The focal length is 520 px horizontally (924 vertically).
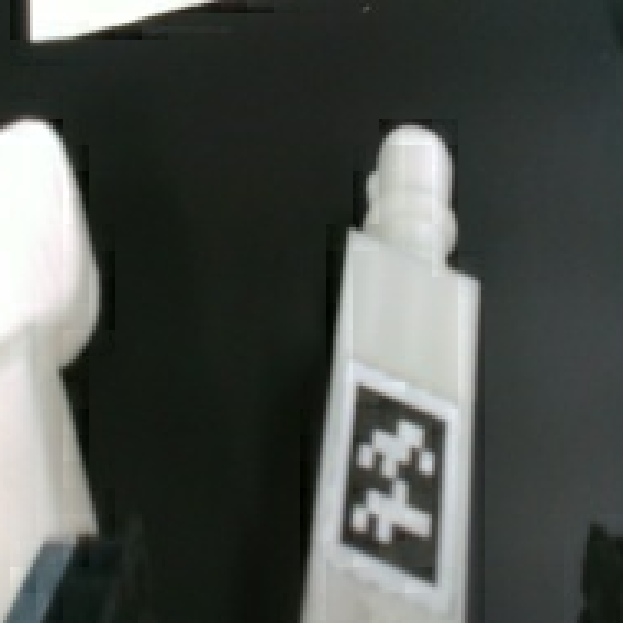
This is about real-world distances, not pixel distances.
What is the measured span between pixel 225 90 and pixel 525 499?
112mm

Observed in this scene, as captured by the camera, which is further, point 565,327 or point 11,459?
point 565,327

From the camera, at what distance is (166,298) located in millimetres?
148

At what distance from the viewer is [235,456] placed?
0.137 m

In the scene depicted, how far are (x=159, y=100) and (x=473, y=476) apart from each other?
11.3cm

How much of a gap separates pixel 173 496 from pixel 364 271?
5.9cm

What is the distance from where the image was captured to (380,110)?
0.167 metres

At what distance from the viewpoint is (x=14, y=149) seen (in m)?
0.132

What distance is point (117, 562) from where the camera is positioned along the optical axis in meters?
0.077

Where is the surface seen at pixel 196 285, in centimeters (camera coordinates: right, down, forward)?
(-3.3, -0.4, 14.9)

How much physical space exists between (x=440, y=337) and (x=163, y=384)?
7.4 centimetres

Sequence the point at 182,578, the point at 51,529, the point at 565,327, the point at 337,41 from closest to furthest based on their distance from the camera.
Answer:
the point at 51,529 < the point at 182,578 < the point at 565,327 < the point at 337,41

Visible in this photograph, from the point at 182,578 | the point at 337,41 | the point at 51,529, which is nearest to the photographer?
the point at 51,529

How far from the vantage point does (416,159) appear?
13.2cm

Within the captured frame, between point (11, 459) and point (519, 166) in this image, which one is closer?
point (11, 459)

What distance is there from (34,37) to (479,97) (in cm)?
14.4

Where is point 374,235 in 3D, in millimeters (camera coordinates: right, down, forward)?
(16, -11, 129)

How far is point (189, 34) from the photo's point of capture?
171 mm

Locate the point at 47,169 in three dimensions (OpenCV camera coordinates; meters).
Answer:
(-0.065, -0.020, 0.131)

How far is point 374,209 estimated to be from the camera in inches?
5.22

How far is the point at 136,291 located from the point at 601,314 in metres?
0.135

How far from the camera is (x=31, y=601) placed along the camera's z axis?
2.83 inches
